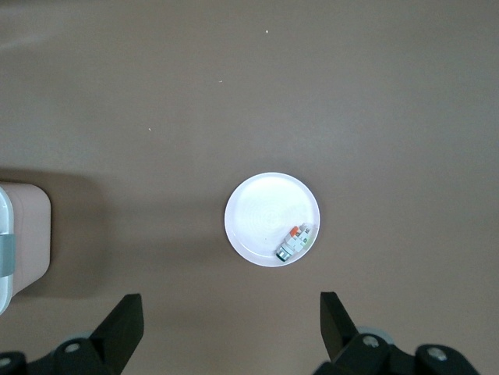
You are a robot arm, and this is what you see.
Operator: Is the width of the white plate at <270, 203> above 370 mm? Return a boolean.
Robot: false
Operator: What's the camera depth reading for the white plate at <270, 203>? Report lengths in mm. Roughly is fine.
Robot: 596 mm
